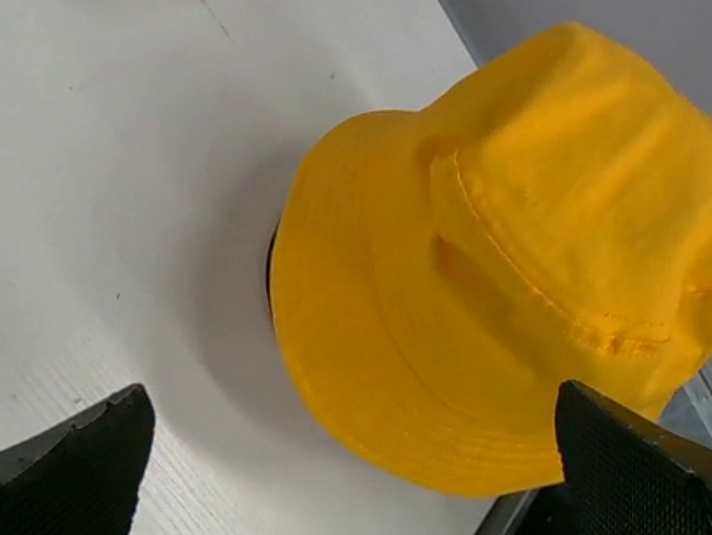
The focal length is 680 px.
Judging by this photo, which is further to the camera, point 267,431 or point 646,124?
point 267,431

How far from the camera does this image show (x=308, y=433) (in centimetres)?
40.7

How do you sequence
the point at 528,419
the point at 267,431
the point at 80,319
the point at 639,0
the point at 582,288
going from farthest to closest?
the point at 639,0 → the point at 267,431 → the point at 80,319 → the point at 528,419 → the point at 582,288

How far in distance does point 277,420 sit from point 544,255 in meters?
0.220

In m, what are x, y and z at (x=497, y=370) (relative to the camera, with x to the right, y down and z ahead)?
(0.054, 0.039, 0.258)

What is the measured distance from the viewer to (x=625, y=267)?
233mm

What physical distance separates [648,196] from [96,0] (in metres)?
0.320

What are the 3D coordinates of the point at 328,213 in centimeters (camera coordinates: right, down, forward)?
(-1.2, -2.3, 29.7)

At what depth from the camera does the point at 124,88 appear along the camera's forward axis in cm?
39.2

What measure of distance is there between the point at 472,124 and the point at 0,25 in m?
0.263

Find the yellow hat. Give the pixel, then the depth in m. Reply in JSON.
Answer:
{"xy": [528, 267], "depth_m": 0.229}

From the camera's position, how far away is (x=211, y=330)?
15.18 inches

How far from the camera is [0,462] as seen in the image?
9.8 centimetres

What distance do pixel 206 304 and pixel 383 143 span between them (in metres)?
0.161

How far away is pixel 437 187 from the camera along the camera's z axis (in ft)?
0.789

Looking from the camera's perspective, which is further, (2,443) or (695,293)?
(2,443)

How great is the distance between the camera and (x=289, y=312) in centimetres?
30.1

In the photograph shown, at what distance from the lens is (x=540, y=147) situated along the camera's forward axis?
23.8 cm
